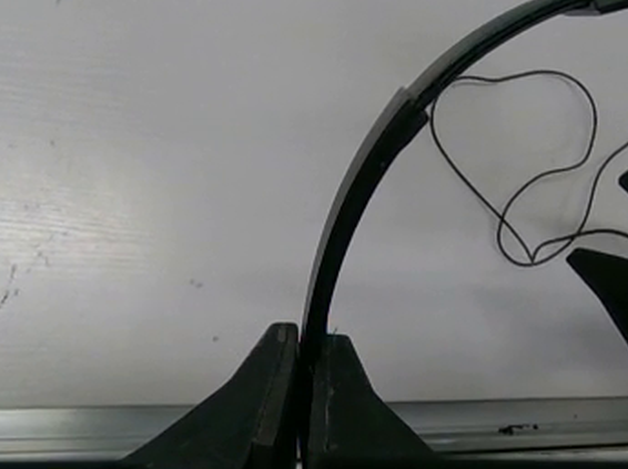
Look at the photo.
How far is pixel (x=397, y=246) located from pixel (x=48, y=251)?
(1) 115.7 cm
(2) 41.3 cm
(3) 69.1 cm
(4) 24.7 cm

(4) 24.7 cm

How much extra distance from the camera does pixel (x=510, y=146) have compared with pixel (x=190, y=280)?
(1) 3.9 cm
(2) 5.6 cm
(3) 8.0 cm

(3) 8.0 cm

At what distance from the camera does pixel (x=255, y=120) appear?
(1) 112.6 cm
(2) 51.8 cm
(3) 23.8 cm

(2) 51.8 cm

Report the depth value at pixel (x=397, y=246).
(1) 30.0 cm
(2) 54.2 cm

(2) 54.2 cm

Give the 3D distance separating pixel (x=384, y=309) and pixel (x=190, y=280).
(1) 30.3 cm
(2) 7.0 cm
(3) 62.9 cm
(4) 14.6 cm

(4) 14.6 cm

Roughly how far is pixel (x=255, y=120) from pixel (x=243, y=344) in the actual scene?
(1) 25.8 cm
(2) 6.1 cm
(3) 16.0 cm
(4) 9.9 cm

(3) 16.0 cm

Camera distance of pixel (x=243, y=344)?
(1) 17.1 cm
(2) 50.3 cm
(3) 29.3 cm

(2) 50.3 cm

